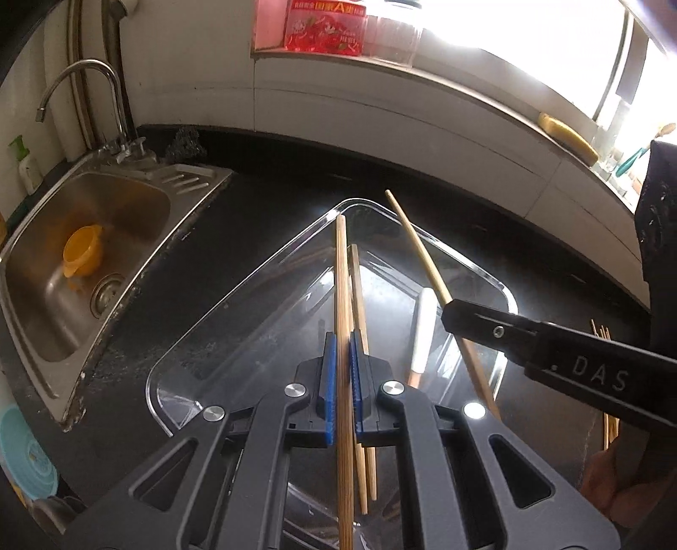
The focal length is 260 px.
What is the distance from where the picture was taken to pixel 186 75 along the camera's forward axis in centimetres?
28.4

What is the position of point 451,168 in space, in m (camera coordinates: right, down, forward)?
(0.156, -0.145, 0.313)

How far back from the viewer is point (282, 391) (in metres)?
0.078

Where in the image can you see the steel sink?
[85,254]

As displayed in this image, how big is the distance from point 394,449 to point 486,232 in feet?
1.045

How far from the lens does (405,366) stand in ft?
0.689

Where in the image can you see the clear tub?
[506, 292]

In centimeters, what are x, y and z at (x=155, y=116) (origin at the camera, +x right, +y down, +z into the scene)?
(-37.0, -31.8, 35.5)

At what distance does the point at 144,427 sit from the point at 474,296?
13.11 inches

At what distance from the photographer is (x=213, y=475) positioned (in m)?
0.045

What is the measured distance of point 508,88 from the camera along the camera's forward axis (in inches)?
9.69

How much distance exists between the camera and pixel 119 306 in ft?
0.626

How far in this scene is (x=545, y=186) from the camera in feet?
0.883

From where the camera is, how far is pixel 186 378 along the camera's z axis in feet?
0.532

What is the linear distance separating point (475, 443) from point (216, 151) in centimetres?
47.2

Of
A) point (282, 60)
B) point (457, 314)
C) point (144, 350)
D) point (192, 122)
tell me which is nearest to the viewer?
point (457, 314)

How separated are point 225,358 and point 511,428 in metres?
0.275

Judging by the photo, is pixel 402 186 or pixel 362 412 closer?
pixel 362 412

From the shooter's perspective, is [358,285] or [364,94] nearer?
[358,285]
